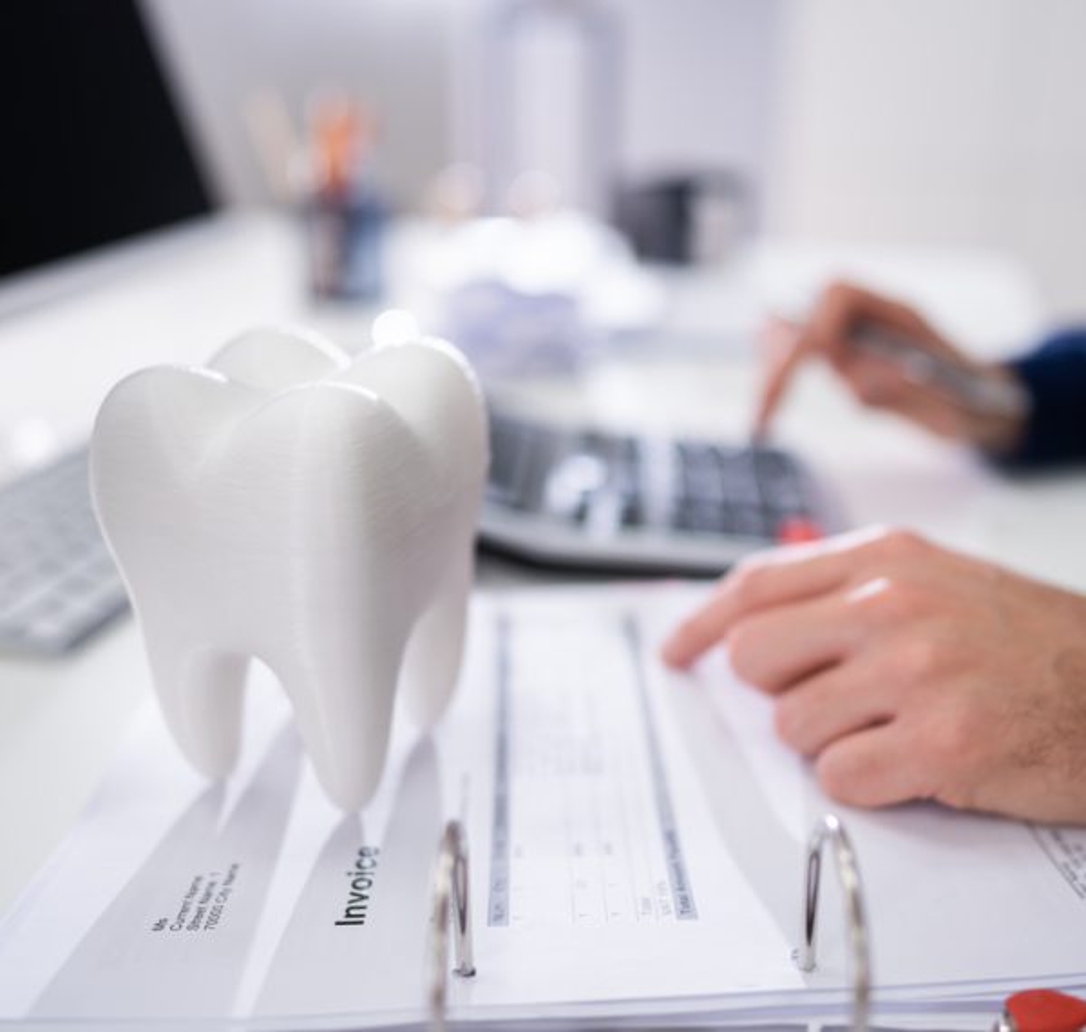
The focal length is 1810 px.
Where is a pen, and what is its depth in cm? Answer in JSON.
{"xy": [942, 372], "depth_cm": 85.8}
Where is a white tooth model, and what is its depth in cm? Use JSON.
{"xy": [297, 536], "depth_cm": 49.6}
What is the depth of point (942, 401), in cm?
85.9
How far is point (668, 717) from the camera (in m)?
0.600
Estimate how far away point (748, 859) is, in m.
0.527
